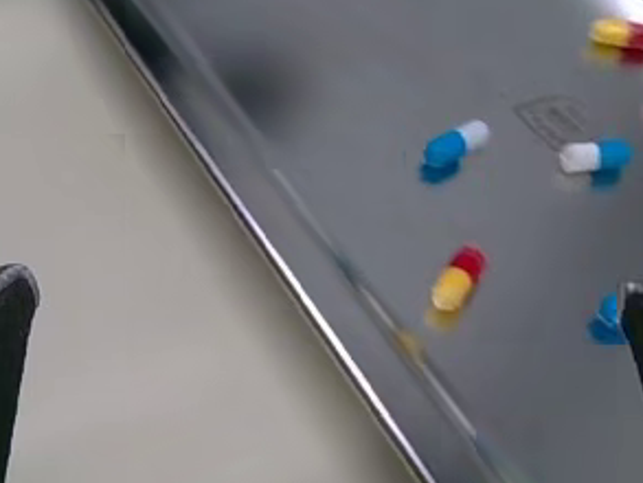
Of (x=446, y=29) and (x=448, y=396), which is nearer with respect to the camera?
(x=448, y=396)

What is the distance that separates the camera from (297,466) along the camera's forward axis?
0.166 m

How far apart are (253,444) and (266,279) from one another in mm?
41

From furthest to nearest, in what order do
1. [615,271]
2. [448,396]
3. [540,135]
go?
[540,135], [615,271], [448,396]

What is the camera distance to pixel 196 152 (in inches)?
7.70

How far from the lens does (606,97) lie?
0.263 meters

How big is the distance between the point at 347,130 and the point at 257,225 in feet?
0.210

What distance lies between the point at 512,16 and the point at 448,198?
0.092 meters

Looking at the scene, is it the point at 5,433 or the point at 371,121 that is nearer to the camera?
the point at 5,433

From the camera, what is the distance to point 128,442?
0.164 metres

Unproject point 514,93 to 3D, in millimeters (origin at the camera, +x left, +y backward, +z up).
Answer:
(-57, -258, 44)

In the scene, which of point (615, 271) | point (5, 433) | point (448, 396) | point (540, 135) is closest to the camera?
point (5, 433)

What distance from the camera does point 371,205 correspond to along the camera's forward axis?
21.8 centimetres

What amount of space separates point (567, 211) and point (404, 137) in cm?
4.7

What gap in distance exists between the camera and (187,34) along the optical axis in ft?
0.834

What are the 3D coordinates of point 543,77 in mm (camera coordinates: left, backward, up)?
(-67, -265, 50)

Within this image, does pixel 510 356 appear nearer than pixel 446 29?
Yes

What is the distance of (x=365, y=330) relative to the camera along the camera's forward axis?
0.550 feet

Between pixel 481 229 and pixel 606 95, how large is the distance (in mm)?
76

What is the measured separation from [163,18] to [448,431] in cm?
16.1

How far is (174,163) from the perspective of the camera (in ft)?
0.707

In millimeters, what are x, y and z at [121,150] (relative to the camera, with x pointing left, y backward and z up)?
(51, -216, 23)

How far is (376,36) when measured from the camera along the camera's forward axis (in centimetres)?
26.6
